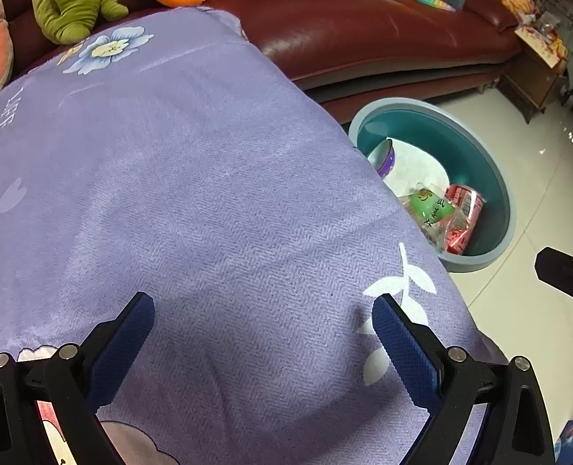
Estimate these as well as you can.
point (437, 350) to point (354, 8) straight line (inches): 28.8
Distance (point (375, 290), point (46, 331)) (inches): 7.5
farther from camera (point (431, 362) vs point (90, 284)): point (90, 284)
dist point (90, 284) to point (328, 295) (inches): 5.2
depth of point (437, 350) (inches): 2.9
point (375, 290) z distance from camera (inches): 5.3
